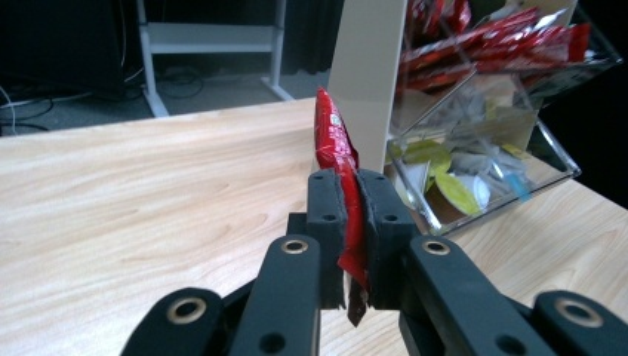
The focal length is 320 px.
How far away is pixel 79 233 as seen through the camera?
29.2cm

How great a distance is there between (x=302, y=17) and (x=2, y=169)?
216.7 cm

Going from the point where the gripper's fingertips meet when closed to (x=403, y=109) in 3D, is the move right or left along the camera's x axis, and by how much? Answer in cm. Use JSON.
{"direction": "right", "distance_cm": 6.5}

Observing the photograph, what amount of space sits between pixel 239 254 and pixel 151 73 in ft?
5.50

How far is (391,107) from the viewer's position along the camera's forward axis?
26.0 centimetres

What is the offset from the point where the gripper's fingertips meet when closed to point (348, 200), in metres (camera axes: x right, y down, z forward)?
(0.001, -0.001, -0.018)

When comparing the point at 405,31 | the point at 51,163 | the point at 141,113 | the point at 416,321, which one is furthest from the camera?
the point at 141,113

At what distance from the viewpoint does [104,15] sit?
126.6 centimetres

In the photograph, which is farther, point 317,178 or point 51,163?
point 51,163

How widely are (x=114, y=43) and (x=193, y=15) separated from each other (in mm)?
625

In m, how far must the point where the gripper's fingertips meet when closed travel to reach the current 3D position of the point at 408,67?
0.18

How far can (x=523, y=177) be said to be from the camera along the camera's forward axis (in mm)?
383

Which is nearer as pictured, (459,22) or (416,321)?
(416,321)

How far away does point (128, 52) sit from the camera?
172.3 centimetres

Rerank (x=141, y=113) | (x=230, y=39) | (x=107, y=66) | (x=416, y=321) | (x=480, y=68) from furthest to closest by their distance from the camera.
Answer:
(x=230, y=39) > (x=141, y=113) > (x=107, y=66) > (x=480, y=68) > (x=416, y=321)

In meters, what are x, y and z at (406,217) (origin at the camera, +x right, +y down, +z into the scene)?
(0.023, 0.010, 0.080)

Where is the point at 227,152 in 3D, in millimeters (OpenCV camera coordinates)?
(-116, -35, 430)

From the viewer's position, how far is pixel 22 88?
148.6 centimetres

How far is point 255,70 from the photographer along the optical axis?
2302 mm

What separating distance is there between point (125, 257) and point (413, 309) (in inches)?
11.21

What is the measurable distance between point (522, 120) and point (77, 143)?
549 mm

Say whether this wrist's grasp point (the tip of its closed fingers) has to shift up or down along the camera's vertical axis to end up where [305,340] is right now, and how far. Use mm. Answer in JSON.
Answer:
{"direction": "down", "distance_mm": 17}

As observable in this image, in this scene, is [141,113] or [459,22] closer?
[459,22]

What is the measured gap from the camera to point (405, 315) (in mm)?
79

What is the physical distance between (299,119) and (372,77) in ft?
0.91

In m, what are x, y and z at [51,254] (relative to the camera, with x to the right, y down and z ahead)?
(-0.225, 0.065, 0.273)

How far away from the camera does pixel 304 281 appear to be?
60mm
